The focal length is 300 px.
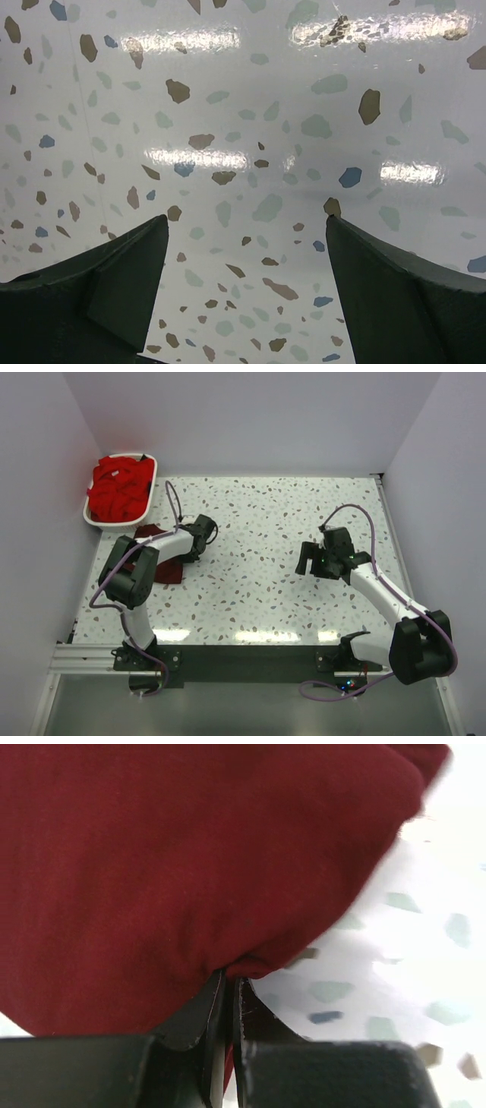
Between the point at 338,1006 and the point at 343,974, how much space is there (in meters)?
0.016

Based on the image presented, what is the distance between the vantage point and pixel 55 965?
0.173 meters

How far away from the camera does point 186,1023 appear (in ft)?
0.270

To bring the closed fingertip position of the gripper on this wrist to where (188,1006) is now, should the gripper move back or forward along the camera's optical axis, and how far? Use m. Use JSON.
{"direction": "back", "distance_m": 0.052}

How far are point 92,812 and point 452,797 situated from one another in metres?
0.155

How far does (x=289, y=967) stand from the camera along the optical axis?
5.63 inches

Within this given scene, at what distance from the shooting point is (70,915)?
16.2 centimetres

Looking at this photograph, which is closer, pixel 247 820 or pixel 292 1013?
pixel 247 820

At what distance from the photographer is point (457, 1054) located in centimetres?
12.9

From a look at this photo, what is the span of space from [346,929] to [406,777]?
0.061 meters

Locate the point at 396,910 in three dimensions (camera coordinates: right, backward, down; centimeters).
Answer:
(6.1, -12.1, -0.7)

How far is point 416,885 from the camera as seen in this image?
11.6 centimetres

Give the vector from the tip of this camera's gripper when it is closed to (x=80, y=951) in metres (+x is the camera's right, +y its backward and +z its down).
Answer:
(-0.086, -0.017, -0.011)

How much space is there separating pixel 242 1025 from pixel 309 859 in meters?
0.074

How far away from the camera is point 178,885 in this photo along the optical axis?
0.457 feet

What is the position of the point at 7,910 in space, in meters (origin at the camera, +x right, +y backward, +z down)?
(-0.147, -0.179, -0.011)

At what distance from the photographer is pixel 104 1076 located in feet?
0.101

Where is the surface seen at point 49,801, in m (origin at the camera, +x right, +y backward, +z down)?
(-0.102, -0.150, -0.066)

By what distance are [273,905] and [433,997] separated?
79mm

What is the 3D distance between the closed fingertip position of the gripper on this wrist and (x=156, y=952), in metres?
0.041

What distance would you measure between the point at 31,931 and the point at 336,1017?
0.589 ft

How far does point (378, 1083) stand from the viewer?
3.1 centimetres

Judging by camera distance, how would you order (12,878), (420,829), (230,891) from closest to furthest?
(420,829)
(230,891)
(12,878)

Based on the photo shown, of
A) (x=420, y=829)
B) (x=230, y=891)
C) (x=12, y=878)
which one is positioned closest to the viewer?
(x=420, y=829)

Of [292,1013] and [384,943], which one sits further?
[292,1013]

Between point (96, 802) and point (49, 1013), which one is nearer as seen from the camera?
point (96, 802)

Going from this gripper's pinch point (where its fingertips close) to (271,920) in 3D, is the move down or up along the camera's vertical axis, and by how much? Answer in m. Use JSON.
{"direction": "up", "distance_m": 0.028}
